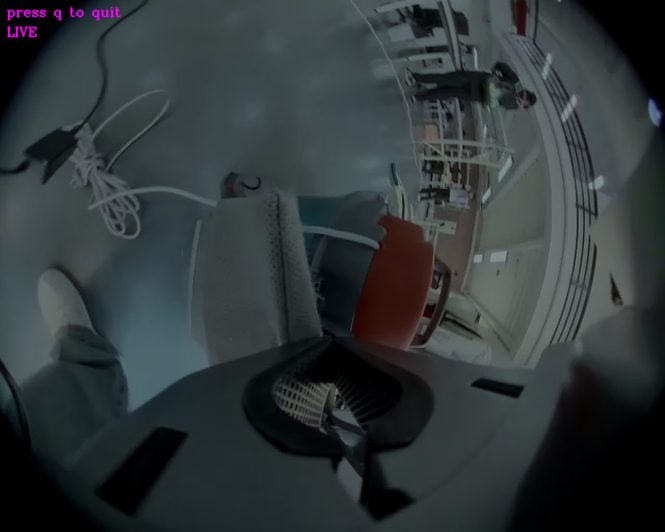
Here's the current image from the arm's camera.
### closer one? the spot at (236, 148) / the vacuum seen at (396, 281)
The vacuum seen at (396, 281).

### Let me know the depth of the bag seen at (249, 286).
About 11.9 centimetres.

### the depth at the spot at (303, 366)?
About 7.7 centimetres.

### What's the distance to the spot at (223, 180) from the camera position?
About 31.1 centimetres.

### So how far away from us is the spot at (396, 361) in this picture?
About 6.9 centimetres.

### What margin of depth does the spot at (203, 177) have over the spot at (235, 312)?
About 15.4 centimetres.

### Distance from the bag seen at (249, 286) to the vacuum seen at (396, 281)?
About 13.0 centimetres.

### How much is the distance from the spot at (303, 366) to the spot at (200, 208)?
About 39.7 centimetres.

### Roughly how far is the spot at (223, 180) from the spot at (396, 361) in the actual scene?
About 46.0 centimetres.

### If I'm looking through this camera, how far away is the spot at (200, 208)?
About 28.3 centimetres.

